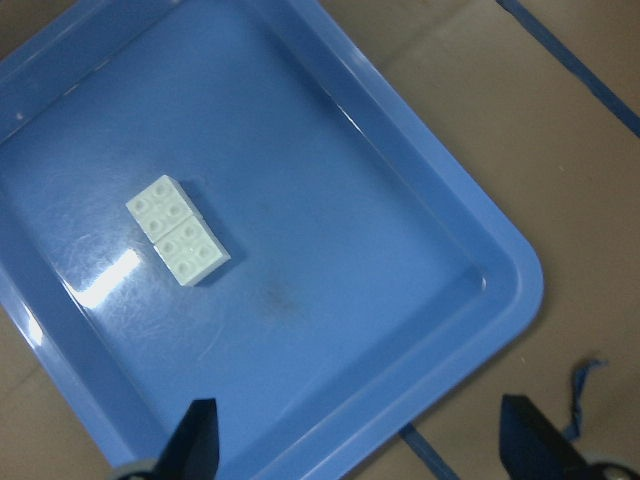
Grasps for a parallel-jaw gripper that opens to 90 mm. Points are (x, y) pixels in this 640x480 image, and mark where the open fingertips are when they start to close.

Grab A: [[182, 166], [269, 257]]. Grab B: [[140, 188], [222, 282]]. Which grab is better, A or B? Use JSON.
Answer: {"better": "B", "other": "slips"}

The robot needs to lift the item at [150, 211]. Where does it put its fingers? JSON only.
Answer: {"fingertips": [[148, 257], [217, 206]]}

